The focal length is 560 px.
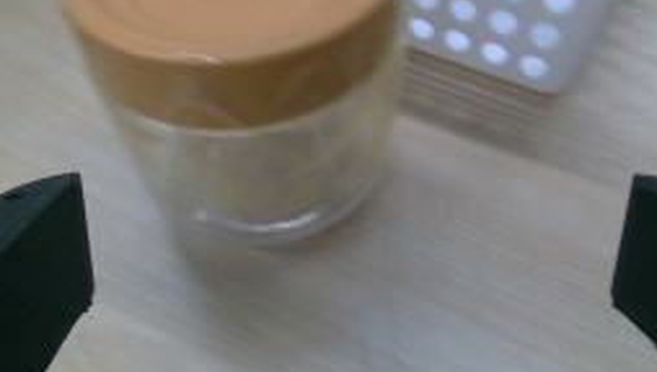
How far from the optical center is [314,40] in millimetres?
105

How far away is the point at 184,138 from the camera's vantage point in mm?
121

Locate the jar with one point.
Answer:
(236, 42)

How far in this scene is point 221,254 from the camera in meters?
0.18

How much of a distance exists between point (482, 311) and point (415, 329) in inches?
0.80

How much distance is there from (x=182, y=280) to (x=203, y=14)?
0.09m

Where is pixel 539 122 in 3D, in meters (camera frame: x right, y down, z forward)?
(0.075, -0.023, 0.203)

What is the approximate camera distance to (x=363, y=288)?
16.9 cm

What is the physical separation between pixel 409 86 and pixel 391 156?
1.34 inches

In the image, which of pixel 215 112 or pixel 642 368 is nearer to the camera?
pixel 215 112

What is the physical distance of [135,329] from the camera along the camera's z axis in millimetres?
163

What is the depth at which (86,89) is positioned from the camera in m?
0.22

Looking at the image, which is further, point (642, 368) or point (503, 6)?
point (503, 6)

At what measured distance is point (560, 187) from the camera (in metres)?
0.19

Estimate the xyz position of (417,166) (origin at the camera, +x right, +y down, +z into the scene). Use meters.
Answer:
(0.030, -0.007, 0.194)

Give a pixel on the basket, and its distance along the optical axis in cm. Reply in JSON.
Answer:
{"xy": [513, 14], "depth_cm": 18.3}

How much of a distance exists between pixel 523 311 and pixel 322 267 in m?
0.06

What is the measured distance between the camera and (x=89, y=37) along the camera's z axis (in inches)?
4.29
